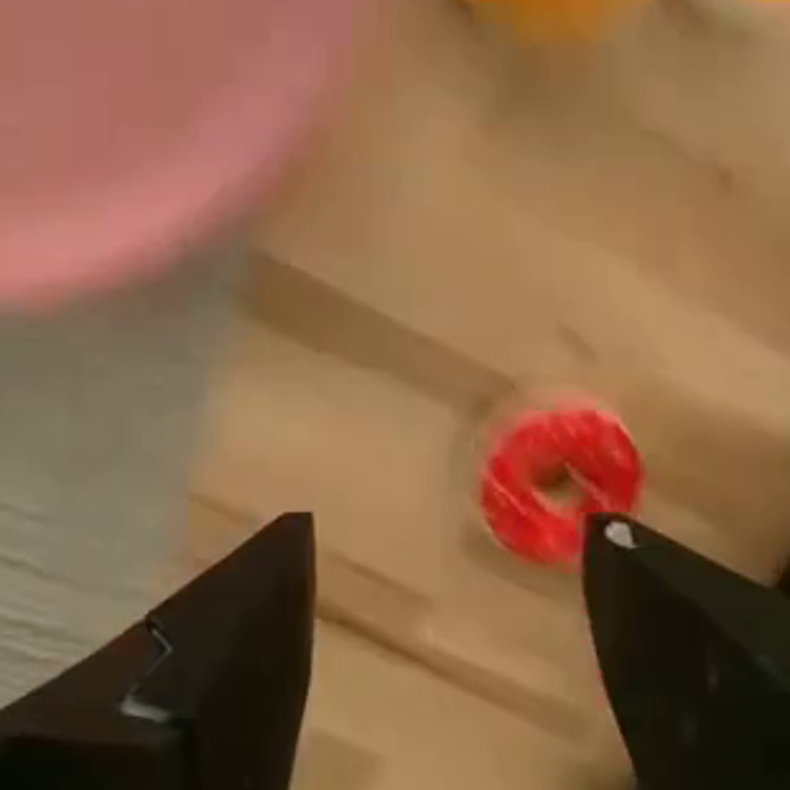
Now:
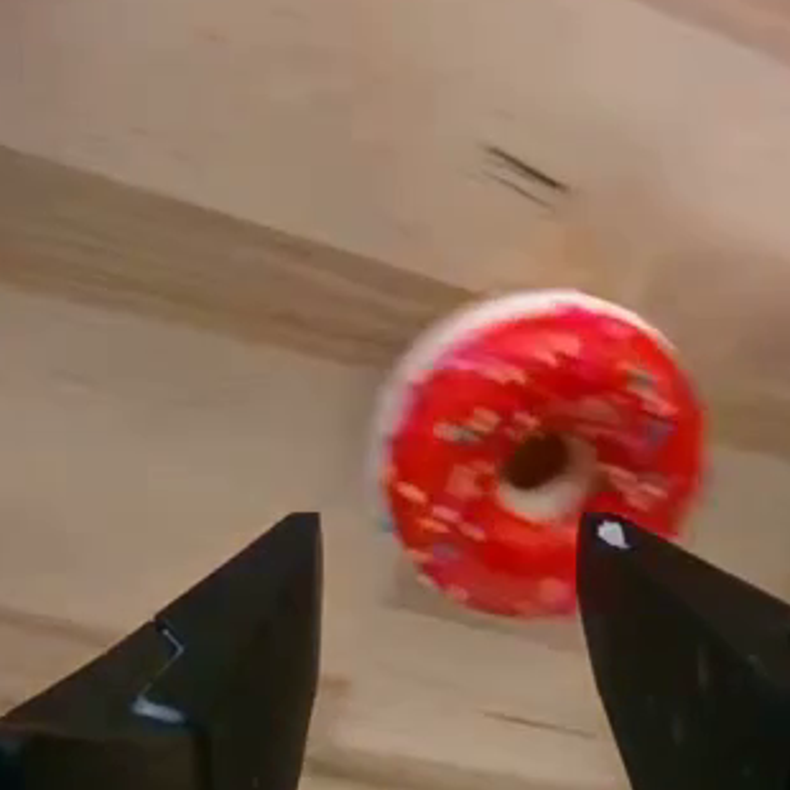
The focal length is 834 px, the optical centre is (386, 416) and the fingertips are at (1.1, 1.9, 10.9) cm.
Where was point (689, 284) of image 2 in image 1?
[644, 403]
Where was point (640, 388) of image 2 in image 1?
[612, 451]
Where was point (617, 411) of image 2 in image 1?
[599, 460]
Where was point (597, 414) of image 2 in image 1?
[589, 460]
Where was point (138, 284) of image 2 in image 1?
[375, 357]
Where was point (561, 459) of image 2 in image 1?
[566, 480]
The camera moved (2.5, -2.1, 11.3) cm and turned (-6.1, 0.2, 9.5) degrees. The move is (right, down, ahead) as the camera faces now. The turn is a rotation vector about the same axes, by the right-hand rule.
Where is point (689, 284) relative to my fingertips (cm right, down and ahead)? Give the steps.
In image 1: (644, 403)
Lens distortion: small
Corrected for the turn = (644, 403) rotated by (6.1, -0.2, -9.5) degrees = (630, 271)
Shift in x = 630 - 689 = -59 px
Pixels from centre = 630 - 386 = 244 px
Depth = (focal length · move right - pixels from centre · move ahead) / shift = (834 · 2.5 - 244 · 11.3) / (-59) = (2085 - 2757.2) / (-59) = -672.2 / (-59) = 11.4 cm
Right of the camera = (x - centre x) · depth / focal length = (689 - 386) · 11.4 / 834 = 4.1 cm
Down from the camera = (y - centre y) · depth / focal length = (284 - 416) · 11.4 / 834 = -1.8 cm
From the fingertips = (right, down, depth) - fingertips = (4.1, -1.8, 11.4) - (1.1, 1.9, 10.9) = (3.0, -3.7, 0.5) cm
Between the fingers? no
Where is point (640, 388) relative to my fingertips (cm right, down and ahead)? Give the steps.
In image 1: (612, 451)
Lens distortion: small
Corrected for the turn = (612, 451) rotated by (6.1, -0.2, -9.5) degrees = (605, 325)
Shift in y = 325 - 388 = -63 px
Pixels from centre = 325 - 416 = -91 px
Depth = (focal length · move down - pixels from centre · move ahead) / shift = (834 · (-2.1) - (-91) · 11.3) / (-63) = (-1751.4 - (-1028.3)) / (-63) = -723.1 / (-63) = 11.5 cm
Right of the camera = (x - centre x) · depth / focal length = (640 - 386) · 11.5 / 834 = 3.5 cm
Down from the camera = (y - centre y) · depth / focal length = (388 - 416) · 11.5 / 834 = -0.4 cm
From the fingertips = (right, down, depth) - fingertips = (3.5, -0.4, 11.5) - (1.1, 1.9, 10.9) = (2.4, -2.3, 0.6) cm
Between the fingers? no
